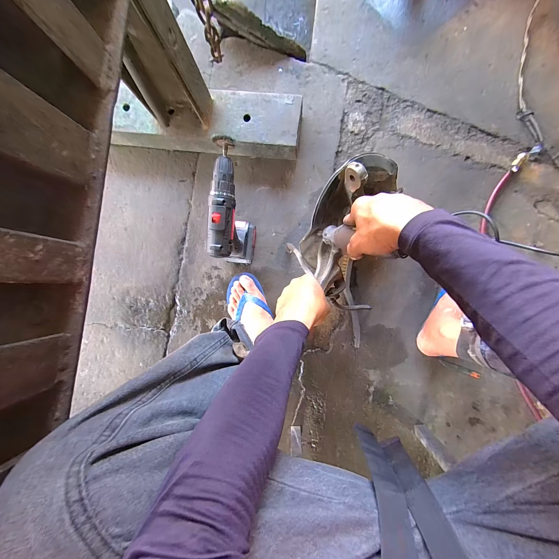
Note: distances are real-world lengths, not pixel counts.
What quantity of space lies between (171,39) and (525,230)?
0.87 metres

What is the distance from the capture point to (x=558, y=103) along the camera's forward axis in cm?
60.0

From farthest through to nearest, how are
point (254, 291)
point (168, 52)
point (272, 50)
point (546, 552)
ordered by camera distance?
point (272, 50) > point (254, 291) > point (168, 52) > point (546, 552)

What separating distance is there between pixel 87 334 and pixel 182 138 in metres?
0.61

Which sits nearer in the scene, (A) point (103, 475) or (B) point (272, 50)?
(A) point (103, 475)

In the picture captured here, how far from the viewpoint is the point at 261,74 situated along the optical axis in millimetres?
660

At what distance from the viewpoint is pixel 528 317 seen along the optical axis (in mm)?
173

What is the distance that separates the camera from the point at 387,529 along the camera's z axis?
0.24 metres

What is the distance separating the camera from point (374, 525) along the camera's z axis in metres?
0.24

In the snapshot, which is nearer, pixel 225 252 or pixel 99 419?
pixel 99 419

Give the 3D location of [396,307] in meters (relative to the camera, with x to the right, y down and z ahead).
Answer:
(0.299, 0.072, 0.609)

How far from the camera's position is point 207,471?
17.7cm

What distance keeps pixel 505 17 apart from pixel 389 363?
93.7 cm

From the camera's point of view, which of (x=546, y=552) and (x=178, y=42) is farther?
(x=178, y=42)

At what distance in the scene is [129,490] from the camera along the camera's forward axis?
18.6 cm

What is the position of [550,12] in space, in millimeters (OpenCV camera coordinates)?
(689, -681, 605)

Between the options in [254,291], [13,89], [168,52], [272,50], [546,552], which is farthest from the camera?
[272,50]

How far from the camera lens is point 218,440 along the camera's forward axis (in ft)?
0.63

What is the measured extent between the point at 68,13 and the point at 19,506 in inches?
14.51

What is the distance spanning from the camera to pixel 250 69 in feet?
2.18

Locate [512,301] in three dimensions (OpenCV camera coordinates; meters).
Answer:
(0.177, 0.017, 0.181)

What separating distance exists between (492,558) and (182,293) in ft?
2.21

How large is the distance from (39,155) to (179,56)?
0.40m
